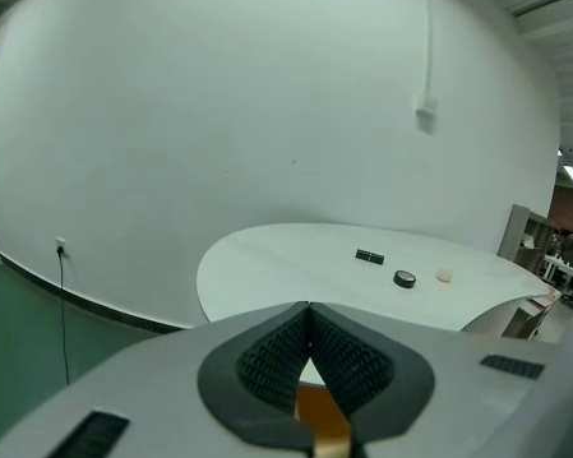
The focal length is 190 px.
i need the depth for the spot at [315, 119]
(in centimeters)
I'd estimate 63.9 centimeters.
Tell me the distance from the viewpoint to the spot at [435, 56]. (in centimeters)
It's 53.2 centimeters away.
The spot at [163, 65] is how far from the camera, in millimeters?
That's 536 millimeters.
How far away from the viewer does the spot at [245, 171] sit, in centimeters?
That's 69.2 centimeters.
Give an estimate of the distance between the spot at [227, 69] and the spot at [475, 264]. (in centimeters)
That's roughly 115.5 centimeters.
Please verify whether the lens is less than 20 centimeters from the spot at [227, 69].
no
